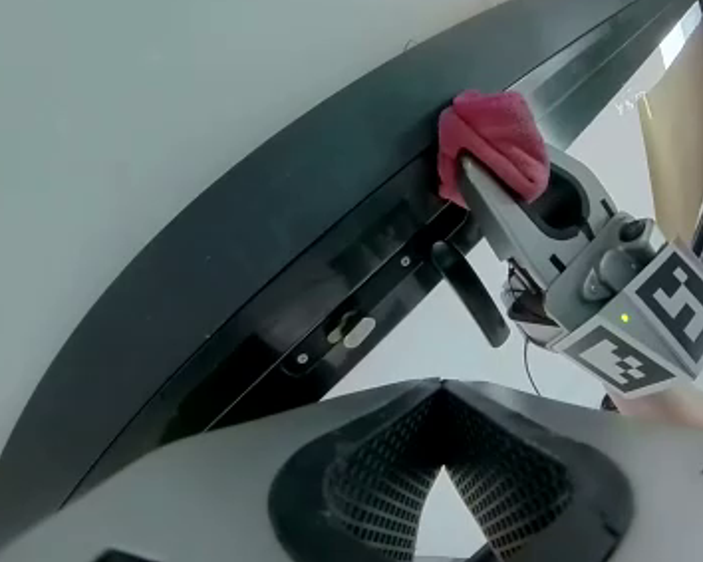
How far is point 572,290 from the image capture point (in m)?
0.14

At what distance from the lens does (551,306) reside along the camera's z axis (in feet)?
0.48

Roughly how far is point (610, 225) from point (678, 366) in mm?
99

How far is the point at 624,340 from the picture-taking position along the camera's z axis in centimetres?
11.5

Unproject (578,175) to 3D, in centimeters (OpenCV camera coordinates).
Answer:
(15.6, -7.0, 15.9)

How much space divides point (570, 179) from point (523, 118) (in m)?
0.06

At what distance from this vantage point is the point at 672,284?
102 millimetres

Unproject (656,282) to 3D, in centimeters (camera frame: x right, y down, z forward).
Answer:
(15.4, 1.0, 10.6)

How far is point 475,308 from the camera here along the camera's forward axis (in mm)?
226

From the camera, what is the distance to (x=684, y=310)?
96mm

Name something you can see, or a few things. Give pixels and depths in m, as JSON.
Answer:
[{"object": "pink cloth", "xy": [493, 140], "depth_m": 0.153}, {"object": "dark lever handle", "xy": [469, 294], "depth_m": 0.223}]

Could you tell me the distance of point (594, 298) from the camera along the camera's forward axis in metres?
0.14

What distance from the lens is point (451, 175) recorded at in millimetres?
183

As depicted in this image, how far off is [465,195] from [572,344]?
0.12 m
